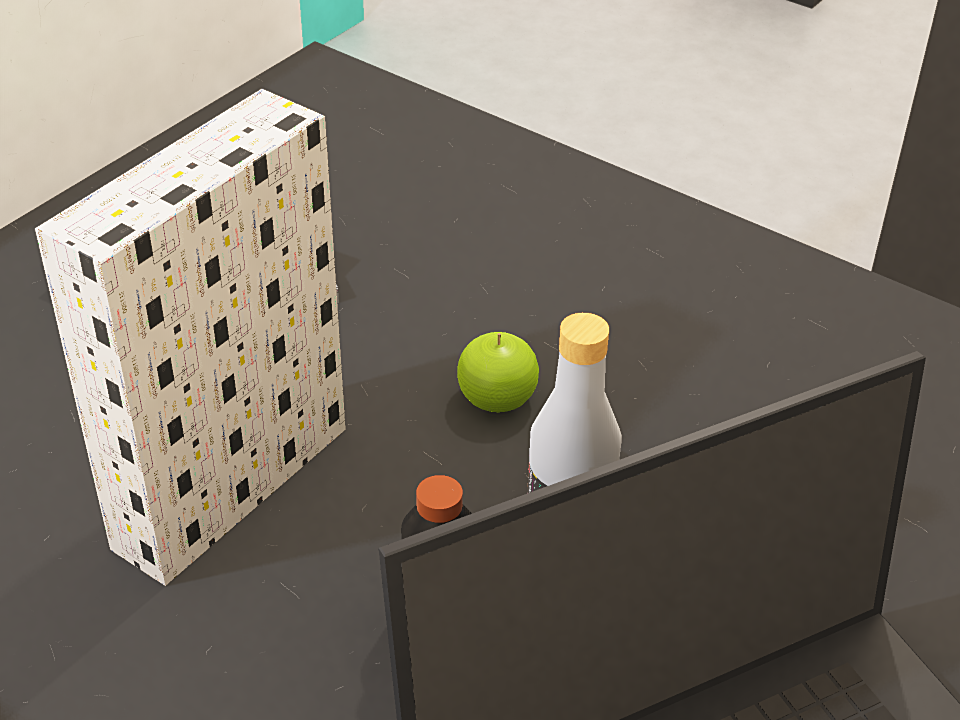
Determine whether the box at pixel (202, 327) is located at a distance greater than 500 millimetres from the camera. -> Yes
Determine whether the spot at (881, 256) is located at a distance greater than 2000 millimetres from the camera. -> Yes
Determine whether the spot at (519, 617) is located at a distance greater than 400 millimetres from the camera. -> Yes
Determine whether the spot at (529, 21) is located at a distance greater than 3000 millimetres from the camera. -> Yes
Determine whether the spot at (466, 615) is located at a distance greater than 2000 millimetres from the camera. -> No
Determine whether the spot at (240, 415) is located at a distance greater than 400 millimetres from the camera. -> Yes
